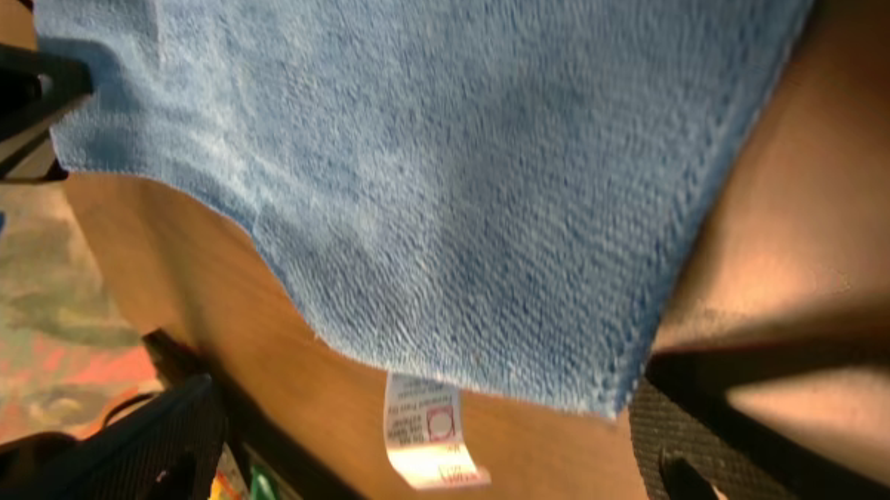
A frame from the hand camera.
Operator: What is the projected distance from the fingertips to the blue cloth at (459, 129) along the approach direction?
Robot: 1.2 inches
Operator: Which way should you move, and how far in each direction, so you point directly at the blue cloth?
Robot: right: 0.3 inches; up: 1.9 inches
